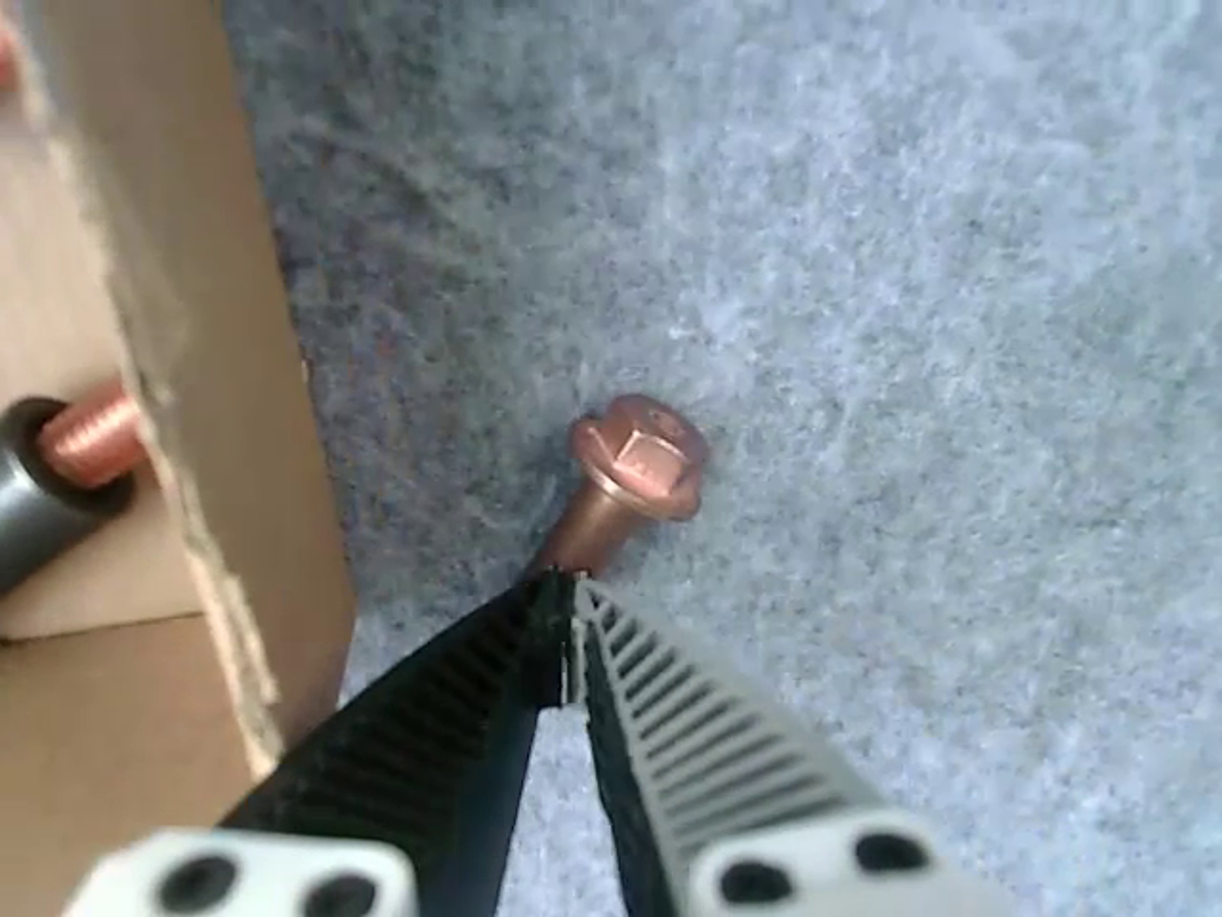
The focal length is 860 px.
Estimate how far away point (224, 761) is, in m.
0.10
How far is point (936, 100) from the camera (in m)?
0.10
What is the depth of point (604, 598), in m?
0.12
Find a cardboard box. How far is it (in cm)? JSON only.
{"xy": [176, 648], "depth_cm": 11.8}
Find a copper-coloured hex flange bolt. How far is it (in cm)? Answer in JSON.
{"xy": [642, 457], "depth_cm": 11.2}
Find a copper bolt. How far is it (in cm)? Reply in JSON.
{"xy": [90, 444], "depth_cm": 10.2}
